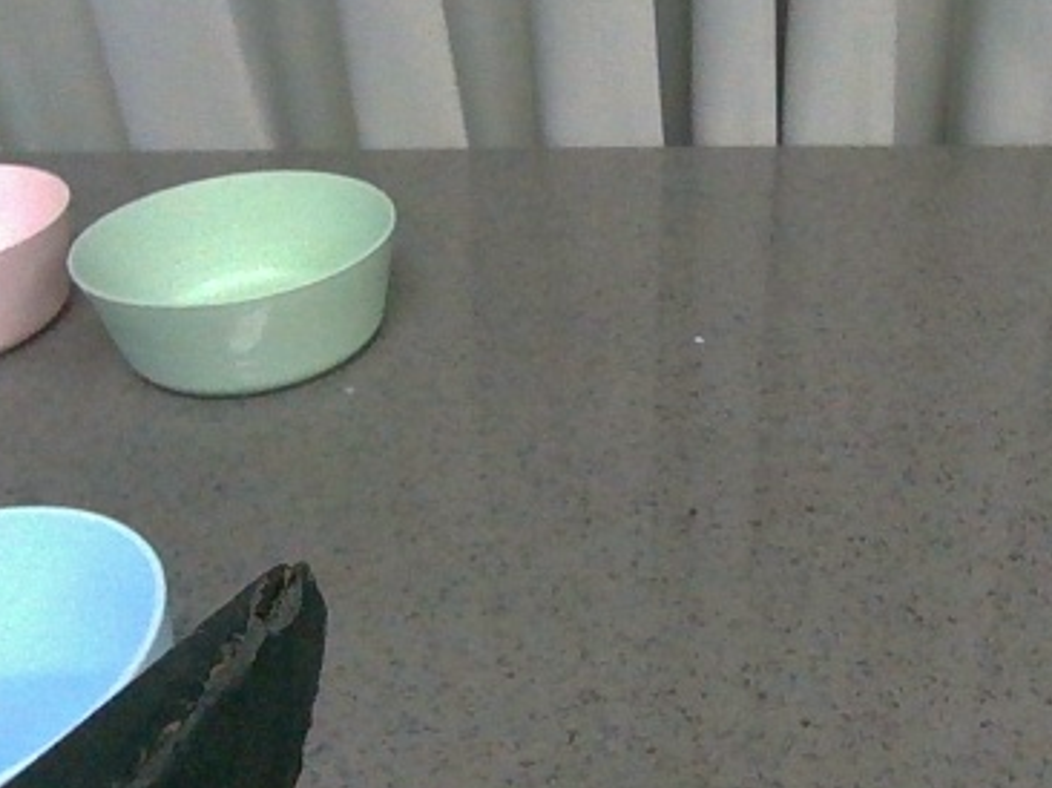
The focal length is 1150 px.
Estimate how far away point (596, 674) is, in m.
0.295
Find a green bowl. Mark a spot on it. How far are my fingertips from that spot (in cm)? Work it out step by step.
Where the fingertips would meet: at (749, 587), depth ≈ 10.0 cm
Green bowl: at (251, 266), depth ≈ 48.4 cm
Ahead = object depth − fingertip depth = 48.4 − 10.0 = 38.4 cm
Right of the fingertips ≈ -18.1 cm
Down from the fingertips ≈ -5.0 cm
Straight-line distance = √(ahead² + right² + down²) = √(38.4² + (-18.1)² + (-5.0)²) = 42.7 cm
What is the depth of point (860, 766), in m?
0.269
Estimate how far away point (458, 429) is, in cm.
39.2
